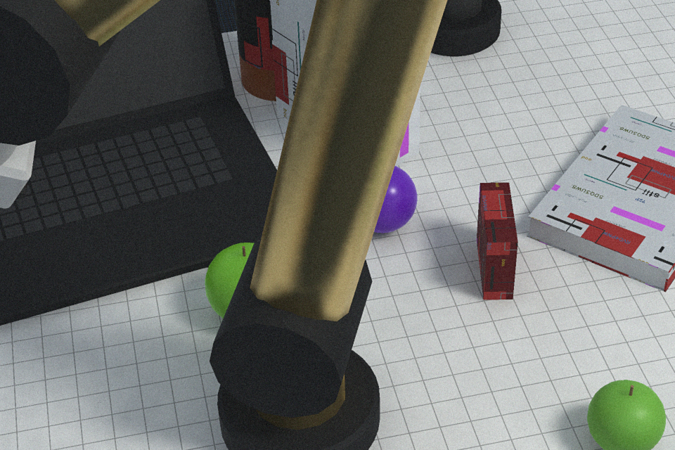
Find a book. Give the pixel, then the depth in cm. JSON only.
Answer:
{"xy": [617, 200], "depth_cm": 124.3}

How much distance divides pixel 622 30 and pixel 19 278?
0.737 metres

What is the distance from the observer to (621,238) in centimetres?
120.3

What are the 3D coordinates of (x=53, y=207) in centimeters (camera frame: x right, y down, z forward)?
(-27.6, -1.7, 127.6)

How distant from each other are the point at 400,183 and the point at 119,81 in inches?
13.38

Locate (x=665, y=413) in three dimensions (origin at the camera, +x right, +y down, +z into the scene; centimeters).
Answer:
(27.0, 15.5, 108.1)

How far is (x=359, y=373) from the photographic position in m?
1.076

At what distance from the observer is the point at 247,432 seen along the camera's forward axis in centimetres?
103.3

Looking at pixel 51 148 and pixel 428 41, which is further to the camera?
pixel 51 148

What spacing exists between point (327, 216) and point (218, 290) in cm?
28.0

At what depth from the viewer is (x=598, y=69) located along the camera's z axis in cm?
144.5

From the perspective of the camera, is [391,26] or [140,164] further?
[140,164]

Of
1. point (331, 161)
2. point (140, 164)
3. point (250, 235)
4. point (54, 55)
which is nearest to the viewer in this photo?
point (54, 55)

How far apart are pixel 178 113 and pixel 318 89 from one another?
23.34 inches

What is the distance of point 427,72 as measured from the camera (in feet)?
4.760

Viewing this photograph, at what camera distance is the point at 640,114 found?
4.402 ft

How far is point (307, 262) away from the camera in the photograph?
0.907m

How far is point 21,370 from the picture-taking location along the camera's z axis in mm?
1135
